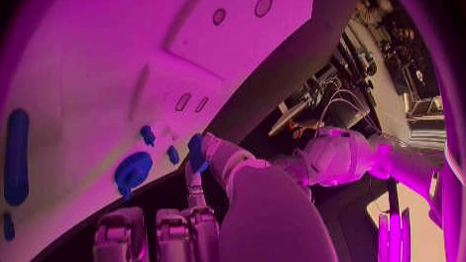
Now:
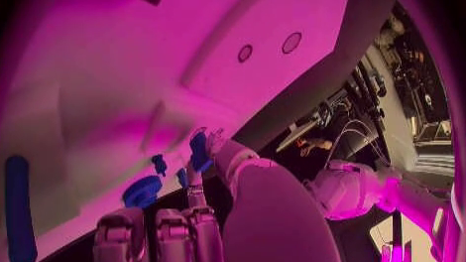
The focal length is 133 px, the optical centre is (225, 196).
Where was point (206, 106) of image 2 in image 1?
[189, 72]
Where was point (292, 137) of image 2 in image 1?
[284, 119]
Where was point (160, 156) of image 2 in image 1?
[148, 127]
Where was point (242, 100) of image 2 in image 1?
[224, 67]
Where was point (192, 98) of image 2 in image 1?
[175, 63]
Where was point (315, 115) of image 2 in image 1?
[306, 95]
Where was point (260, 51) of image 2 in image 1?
[234, 14]
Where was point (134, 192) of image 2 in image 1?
[125, 168]
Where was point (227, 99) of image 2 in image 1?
[209, 65]
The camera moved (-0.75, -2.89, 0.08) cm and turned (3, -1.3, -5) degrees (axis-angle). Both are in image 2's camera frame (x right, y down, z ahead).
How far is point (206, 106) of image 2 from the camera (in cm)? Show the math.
Match in image 1: (189, 72)
Lens distortion: too large to triangulate
Estimated depth ≈ 11.4 cm
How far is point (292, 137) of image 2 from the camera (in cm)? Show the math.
Match in image 1: (284, 119)
Lens distortion: too large to triangulate
Estimated depth ≈ 134.1 cm
